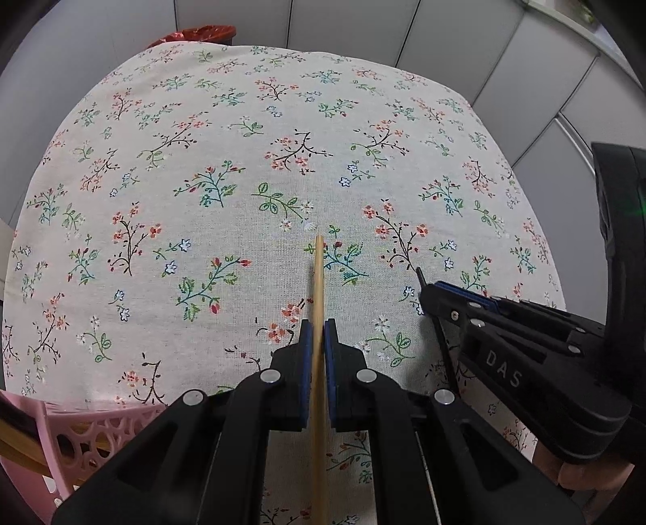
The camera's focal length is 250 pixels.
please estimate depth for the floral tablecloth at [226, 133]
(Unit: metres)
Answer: Approx. 0.190 metres
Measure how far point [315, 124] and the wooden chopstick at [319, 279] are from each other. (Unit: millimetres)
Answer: Approx. 156 millimetres
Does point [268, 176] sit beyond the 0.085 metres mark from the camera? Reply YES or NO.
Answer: YES
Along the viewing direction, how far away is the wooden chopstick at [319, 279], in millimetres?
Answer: Approx. 145 millimetres
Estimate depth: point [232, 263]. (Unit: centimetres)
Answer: Approx. 15.0 centimetres
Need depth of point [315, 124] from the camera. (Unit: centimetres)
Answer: Approx. 20.9 centimetres
